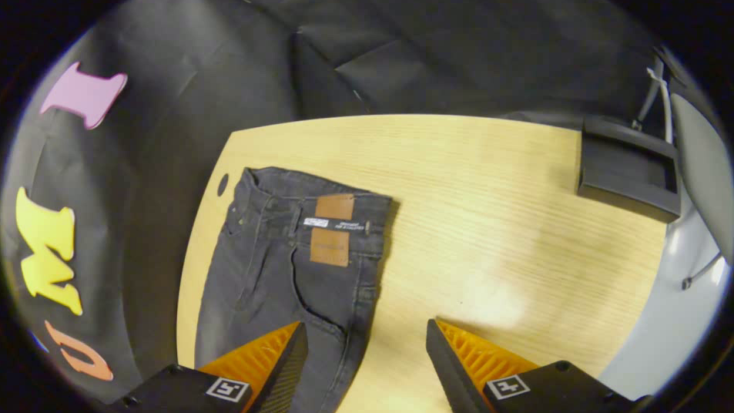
Query: Could you work out the distance between the wooden table at (487,211) and the spot at pixel (454,129)? Use a full sentence.
Result: The direct distance between the wooden table at (487,211) and the spot at pixel (454,129) works out to 8.0 cm.
Query: Check whether the distance from the camera to the wooden table at (487,211) is below 36 cm.
Result: yes
Query: Given the spot at pixel (468,222) and the spot at pixel (179,157), return the one closer to the camera. Use a full sentence.
Result: Between the spot at pixel (468,222) and the spot at pixel (179,157), the one that comes first in depth is the spot at pixel (468,222).
Query: What's the camera depth reading for the spot at pixel (456,299)? Use a full sentence.
Result: From where the picture was taken, the spot at pixel (456,299) is about 14.5 cm away.
Query: Do you think the spot at pixel (454,129) or the spot at pixel (157,226) is closer to the camera? Use a full sentence.
Result: Checking the spot at pixel (454,129) against the spot at pixel (157,226), the one with less depth is the spot at pixel (454,129).
Query: From the camera, how far is the spot at pixel (387,328)? Use a full sentence.
Result: The distance from the camera to the spot at pixel (387,328) comes out to 16.4 cm.
Query: So how far away from us is the spot at pixel (464,149) in this picture? Use a full sentence.
Result: The distance between the lens and the spot at pixel (464,149) is 17.1 cm.
